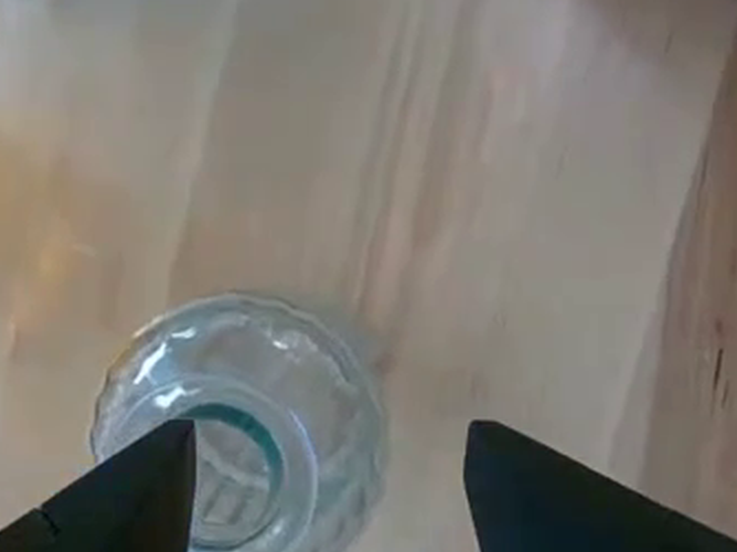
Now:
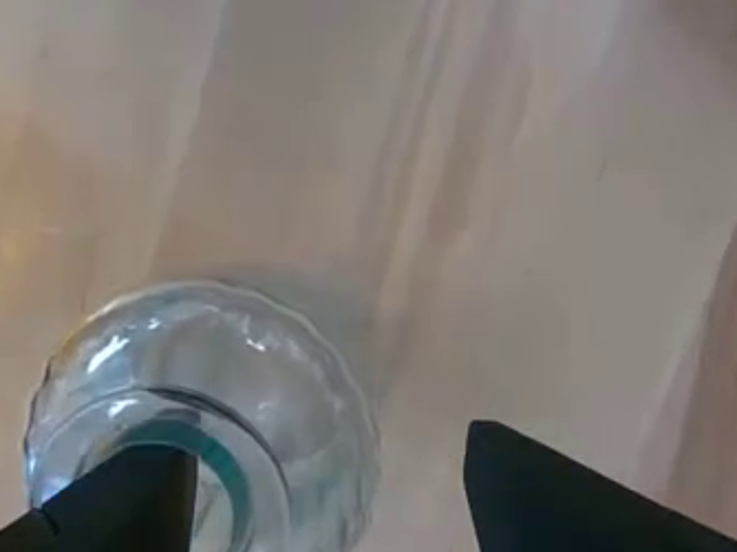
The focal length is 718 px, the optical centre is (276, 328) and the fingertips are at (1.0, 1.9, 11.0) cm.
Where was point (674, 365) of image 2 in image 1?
[640, 339]
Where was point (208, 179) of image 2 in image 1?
[218, 198]
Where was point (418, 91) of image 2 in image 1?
[395, 109]
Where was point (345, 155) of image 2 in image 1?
[335, 171]
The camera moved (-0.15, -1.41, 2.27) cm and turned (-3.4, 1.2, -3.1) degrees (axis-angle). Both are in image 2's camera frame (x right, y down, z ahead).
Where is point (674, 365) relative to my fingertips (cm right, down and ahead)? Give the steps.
Match in image 1: (640, 339)
Lens distortion: small
With the camera's turn undone = (640, 339) rotated by (3.4, -1.2, 3.1) degrees = (621, 316)
Shift in x = 621 - 674 = -53 px
Pixels from centre = 621 - 276 = 345 px
Depth = (focal length × move right - pixels from centre × move ahead) / shift = (718 × (-0.15) - 345 × 2.27) / (-53) = (-107.7 - 783.15) / (-53) = -890.85 / (-53) = 16.8 cm
Right of the camera = (x - centre x) × depth / focal length = (674 - 276) × 16.8 / 718 = 9.3 cm
Down from the camera = (y - centre y) × depth / focal length = (365 - 328) × 16.8 / 718 = 0.9 cm
Offset = (right, down, depth) - fingertips = (9.3, 0.9, 16.8) - (1.0, 1.9, 11.0) = (8.3, -1.0, 5.8) cm
Would the fingertips close on that exact spot? no
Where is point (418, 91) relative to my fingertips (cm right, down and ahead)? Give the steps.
Match in image 1: (395, 109)
Lens distortion: small
With the camera's turn undone = (395, 109) rotated by (3.4, -1.2, 3.1) degrees = (395, 69)
Shift in x = 395 - 418 = -23 px
Pixels from centre = 395 - 276 = 119 px
Depth = (focal length × move right - pixels from centre × move ahead) / shift = (718 × (-0.15) - 119 × 2.27) / (-23) = (-107.7 - 270.13) / (-23) = -377.83 / (-23) = 16.4 cm
Right of the camera = (x - centre x) × depth / focal length = (418 - 276) × 16.4 / 718 = 3.2 cm
Down from the camera = (y - centre y) × depth / focal length = (91 - 328) × 16.4 / 718 = -5.4 cm
Offset = (right, down, depth) - fingertips = (3.2, -5.4, 16.4) - (1.0, 1.9, 11.0) = (2.2, -7.3, 5.4) cm
Would the fingertips close on that exact spot? no
